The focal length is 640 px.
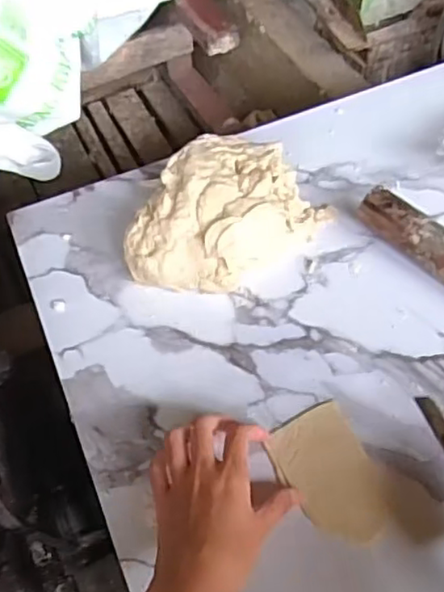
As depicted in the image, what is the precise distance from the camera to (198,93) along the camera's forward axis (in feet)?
3.935

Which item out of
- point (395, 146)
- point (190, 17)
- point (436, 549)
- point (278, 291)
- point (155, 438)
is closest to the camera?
point (436, 549)

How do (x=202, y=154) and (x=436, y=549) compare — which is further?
(x=202, y=154)

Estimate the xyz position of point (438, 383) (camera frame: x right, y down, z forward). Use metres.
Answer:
(0.170, 0.070, 0.514)

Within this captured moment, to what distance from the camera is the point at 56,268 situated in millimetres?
591

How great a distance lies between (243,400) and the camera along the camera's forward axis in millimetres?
510

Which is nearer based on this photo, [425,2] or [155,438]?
[155,438]

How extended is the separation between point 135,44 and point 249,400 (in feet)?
2.707

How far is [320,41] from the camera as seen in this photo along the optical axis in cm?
111.7

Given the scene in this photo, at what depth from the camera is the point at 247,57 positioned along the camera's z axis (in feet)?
3.922

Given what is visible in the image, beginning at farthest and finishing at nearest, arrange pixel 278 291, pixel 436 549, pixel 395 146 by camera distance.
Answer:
pixel 395 146 > pixel 278 291 > pixel 436 549

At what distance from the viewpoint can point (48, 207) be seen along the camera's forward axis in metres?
0.635

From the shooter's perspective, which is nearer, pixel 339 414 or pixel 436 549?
pixel 436 549

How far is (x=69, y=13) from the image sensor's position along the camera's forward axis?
0.947 meters

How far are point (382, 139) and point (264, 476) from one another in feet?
1.192

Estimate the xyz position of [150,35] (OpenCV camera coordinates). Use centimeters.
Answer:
(-12.6, -44.5, 114.3)

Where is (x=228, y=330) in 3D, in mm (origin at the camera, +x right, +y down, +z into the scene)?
(4, 31, 549)

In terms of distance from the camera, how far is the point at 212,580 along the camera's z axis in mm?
373

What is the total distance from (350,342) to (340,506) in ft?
0.454

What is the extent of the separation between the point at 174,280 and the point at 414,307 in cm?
20.5

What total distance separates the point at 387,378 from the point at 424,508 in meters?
0.105

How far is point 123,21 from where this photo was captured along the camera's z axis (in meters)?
1.037

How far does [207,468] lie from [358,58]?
828mm
